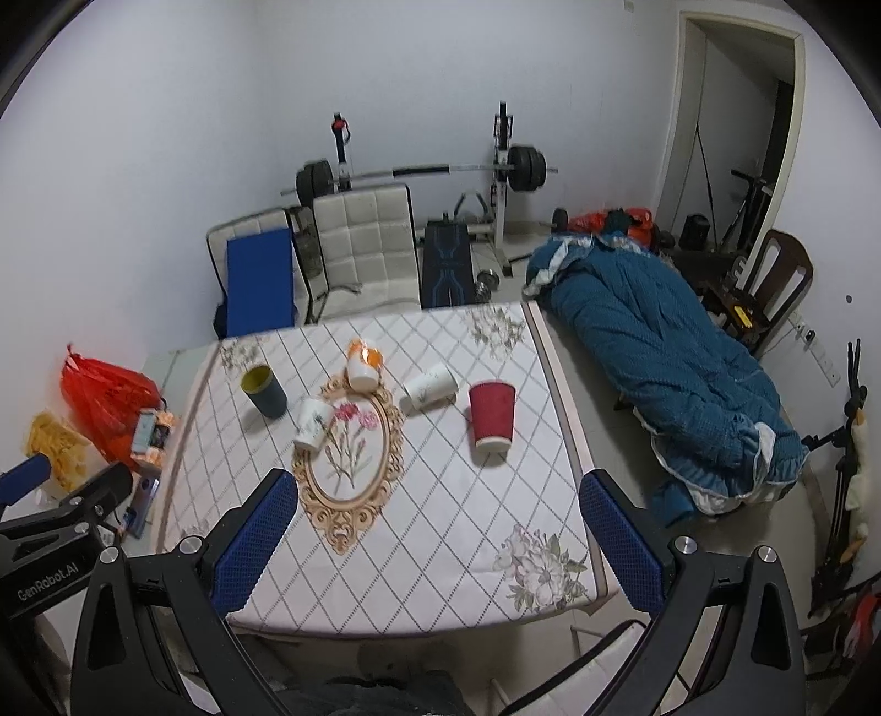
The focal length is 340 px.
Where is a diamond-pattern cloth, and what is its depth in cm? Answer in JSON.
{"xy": [420, 570], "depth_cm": 48.0}
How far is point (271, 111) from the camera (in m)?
1.52
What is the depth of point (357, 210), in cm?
124.0
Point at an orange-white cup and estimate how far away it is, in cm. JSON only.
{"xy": [365, 361], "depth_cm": 67.4}
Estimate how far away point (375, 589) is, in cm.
46.0
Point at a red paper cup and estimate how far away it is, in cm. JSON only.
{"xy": [490, 399], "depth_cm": 59.5}
